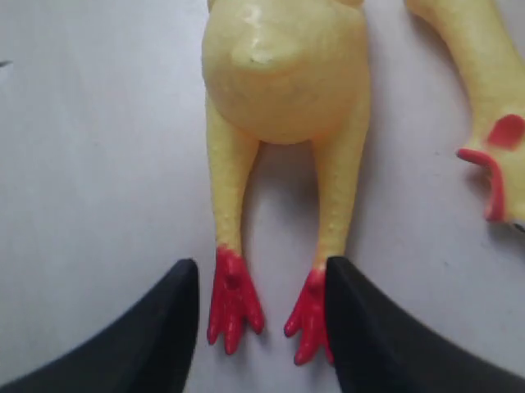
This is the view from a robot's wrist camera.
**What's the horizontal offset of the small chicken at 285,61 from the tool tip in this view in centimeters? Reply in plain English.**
0.8 centimeters right, roughly.

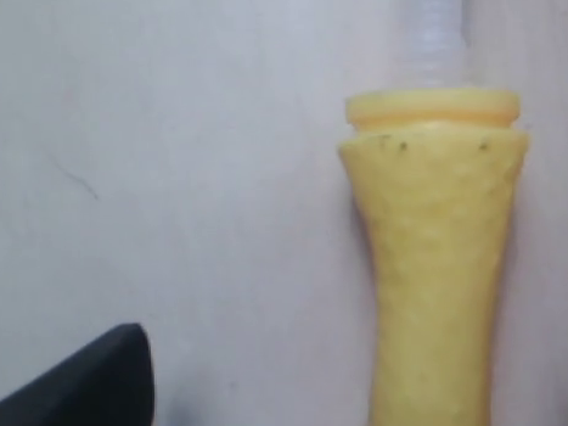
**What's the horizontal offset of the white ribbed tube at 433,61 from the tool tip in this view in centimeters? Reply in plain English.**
1.5 centimeters right, roughly.

